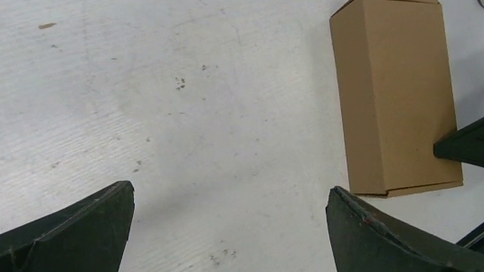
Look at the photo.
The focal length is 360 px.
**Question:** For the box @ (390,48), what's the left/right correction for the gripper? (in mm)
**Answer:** 136 right

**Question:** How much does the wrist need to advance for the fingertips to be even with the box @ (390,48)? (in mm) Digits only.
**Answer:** 193

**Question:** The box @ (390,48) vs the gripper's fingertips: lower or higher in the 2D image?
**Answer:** higher

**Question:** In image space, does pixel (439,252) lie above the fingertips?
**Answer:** no

